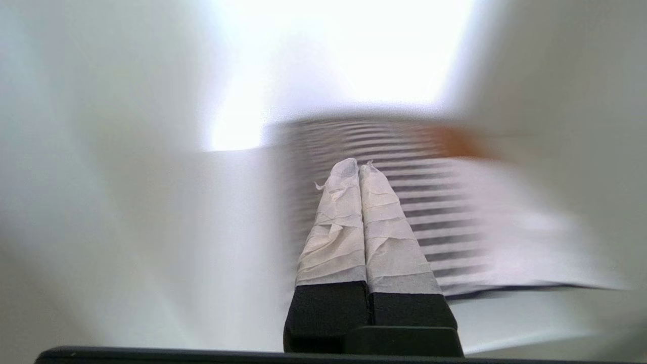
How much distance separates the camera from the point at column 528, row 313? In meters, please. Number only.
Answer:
0.497
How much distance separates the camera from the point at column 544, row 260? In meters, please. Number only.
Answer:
0.443
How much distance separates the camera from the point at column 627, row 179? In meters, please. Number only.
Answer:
0.652
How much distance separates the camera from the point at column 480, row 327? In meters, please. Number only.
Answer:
0.472
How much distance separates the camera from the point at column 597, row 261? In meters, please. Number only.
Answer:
0.452
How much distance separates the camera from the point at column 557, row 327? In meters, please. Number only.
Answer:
0.485
